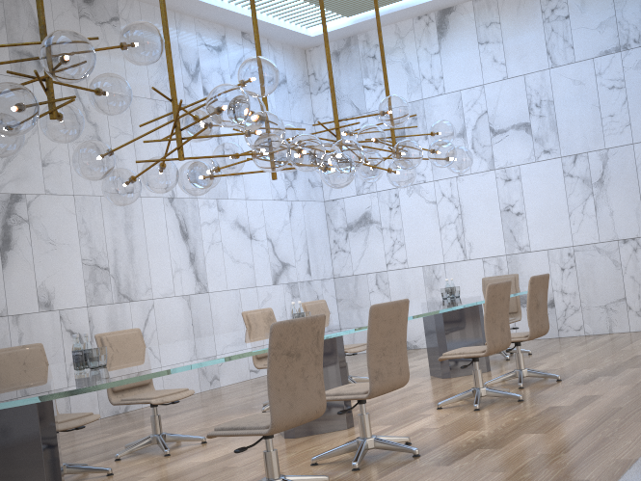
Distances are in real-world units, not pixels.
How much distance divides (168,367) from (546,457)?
220 cm

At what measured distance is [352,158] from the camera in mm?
6843

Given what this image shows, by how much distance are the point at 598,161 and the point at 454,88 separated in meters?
2.44

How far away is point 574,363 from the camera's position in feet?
28.8

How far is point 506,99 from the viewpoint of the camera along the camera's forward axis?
39.8ft

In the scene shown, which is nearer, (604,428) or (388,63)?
(604,428)

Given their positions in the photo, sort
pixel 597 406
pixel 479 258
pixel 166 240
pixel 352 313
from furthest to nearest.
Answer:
pixel 479 258
pixel 166 240
pixel 352 313
pixel 597 406

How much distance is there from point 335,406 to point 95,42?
582 centimetres

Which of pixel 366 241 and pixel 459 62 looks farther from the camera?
pixel 366 241

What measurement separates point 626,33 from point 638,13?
285mm

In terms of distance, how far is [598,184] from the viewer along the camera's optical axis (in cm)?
1140

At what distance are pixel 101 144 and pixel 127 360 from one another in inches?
59.7

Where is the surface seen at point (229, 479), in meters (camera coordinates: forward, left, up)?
(5.48, 0.57, -1.52)

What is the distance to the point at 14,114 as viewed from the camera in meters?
4.50

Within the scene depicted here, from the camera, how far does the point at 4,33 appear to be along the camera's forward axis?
9.32 m

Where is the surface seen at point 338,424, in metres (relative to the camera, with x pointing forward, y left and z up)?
(6.72, -0.15, -1.45)

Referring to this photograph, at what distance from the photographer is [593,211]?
37.6ft

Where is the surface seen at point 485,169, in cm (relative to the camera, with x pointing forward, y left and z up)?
(1233, -240, 104)

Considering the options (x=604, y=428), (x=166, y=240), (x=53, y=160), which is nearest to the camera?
(x=604, y=428)

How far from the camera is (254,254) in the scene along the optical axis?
12261 millimetres

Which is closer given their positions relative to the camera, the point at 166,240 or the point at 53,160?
the point at 53,160

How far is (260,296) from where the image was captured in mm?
12242

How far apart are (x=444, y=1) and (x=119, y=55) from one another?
4705 mm
